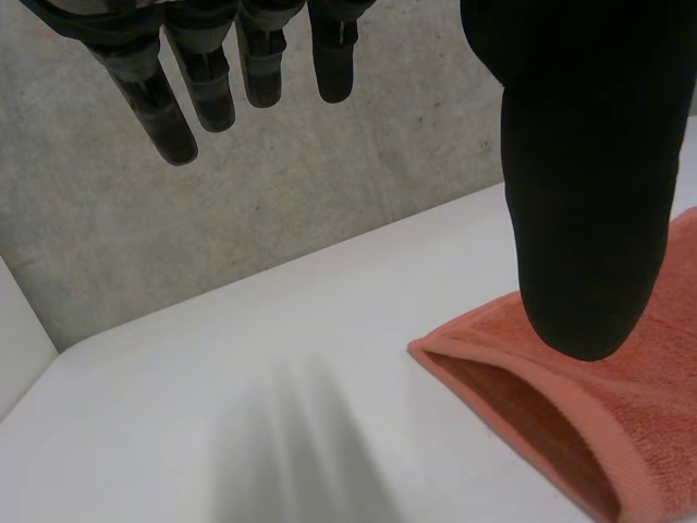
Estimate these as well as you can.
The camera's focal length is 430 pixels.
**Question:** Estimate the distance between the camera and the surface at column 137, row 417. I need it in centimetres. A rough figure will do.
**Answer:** The depth of the surface at column 137, row 417 is 39 cm.

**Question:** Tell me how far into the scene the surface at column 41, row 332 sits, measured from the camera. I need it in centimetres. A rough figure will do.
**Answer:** Seen from the camera, the surface at column 41, row 332 lies at a depth of 61 cm.

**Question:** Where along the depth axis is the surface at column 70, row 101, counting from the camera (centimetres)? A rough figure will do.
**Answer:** The surface at column 70, row 101 sits 58 cm from the camera.

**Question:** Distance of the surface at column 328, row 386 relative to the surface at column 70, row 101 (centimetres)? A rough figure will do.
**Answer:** The 3D distance between the surface at column 70, row 101 and the surface at column 328, row 386 comes to 54 cm.

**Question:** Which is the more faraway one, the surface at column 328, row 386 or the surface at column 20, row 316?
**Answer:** Checking the surface at column 328, row 386 against the surface at column 20, row 316, the farther from the camera turns out to be the surface at column 20, row 316.

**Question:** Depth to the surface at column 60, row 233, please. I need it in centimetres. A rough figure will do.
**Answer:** In this image, the depth of the surface at column 60, row 233 is roughly 62 cm.

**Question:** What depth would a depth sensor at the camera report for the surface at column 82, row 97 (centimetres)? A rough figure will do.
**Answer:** Along the camera's viewing axis, the surface at column 82, row 97 is 59 cm out.

